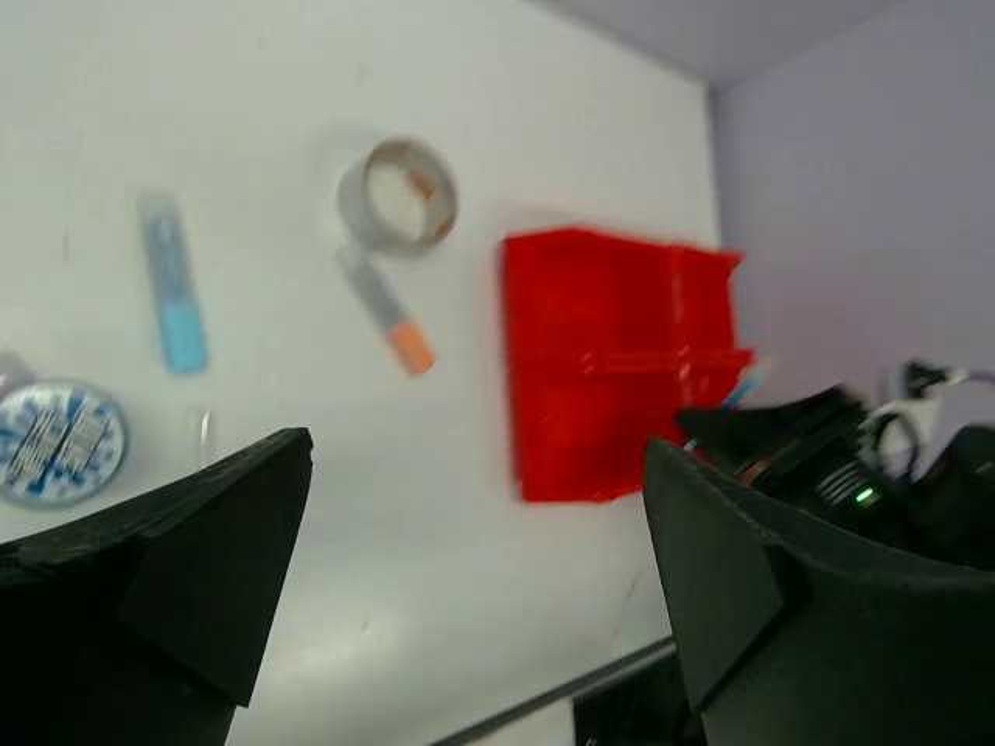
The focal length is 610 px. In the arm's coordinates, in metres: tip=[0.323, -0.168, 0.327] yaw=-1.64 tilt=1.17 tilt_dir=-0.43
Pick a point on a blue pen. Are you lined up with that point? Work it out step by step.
Blue pen: at (181, 325)
Going straight down, the gripper lands at: (177, 459)
Error right in the image ≈ -0.008 m
Error up in the image ≈ 0.084 m
Image right, in the arm's axes = (cos(yaw), sin(yaw)) = (cos(-1.64), sin(-1.64)) = (-0.069, -0.998)
Image up, in the arm's axes = (-sin(yaw), cos(yaw)) = (0.998, -0.069)
Move = error right × image right + error up × image up = -0.008 × (-0.069, -0.998) + 0.084 × (0.998, -0.069) = (0.084, 0.002) m
New position = tip + move = (0.323, -0.168) + (0.084, 0.002) = (0.407, -0.166) m
Distance to move = √(0.084² + 0.002²) = 0.084 m
Lined up (within 0.02 m)? 0.084 ≥ 0.02, so no
